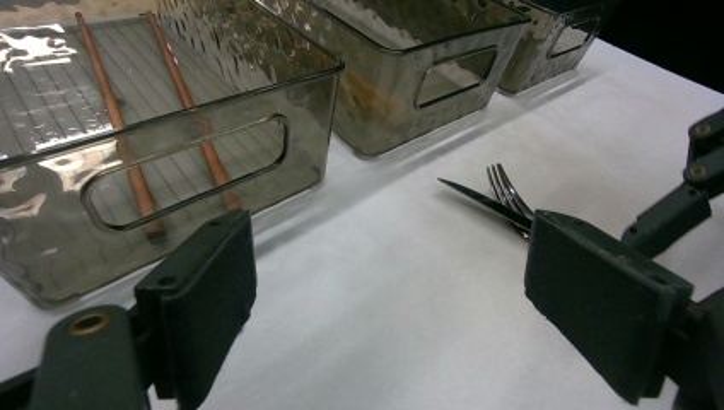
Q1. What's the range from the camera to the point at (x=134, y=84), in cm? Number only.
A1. 26.1

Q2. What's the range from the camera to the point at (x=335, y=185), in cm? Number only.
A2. 22.9

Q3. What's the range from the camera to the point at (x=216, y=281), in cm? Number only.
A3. 7.4

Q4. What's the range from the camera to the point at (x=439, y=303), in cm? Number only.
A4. 18.5

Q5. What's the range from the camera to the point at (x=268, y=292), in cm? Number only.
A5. 17.3

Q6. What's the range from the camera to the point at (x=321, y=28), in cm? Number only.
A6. 22.0

